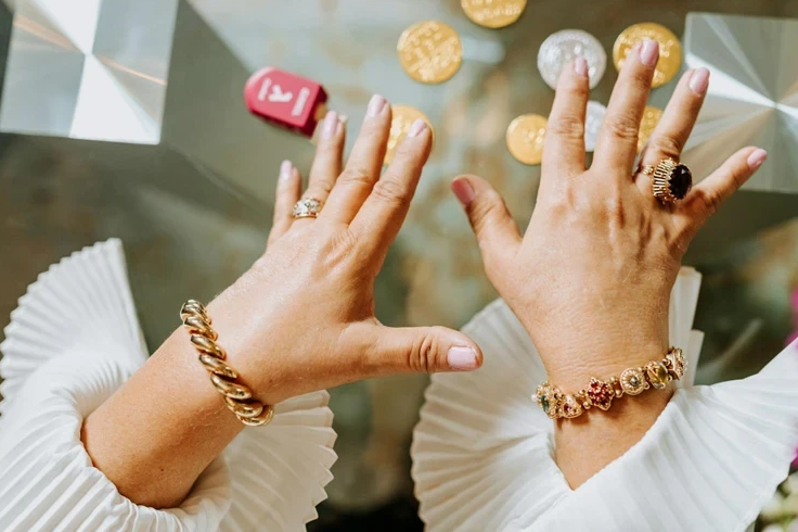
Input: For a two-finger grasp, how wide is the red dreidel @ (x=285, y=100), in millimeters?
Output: approx. 29 millimeters
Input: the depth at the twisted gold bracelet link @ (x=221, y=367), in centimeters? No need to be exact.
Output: approx. 37 centimeters
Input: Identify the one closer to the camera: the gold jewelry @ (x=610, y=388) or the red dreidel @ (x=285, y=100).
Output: the gold jewelry
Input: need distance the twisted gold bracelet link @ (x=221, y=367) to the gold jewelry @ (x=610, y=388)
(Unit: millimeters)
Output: approx. 153 millimeters
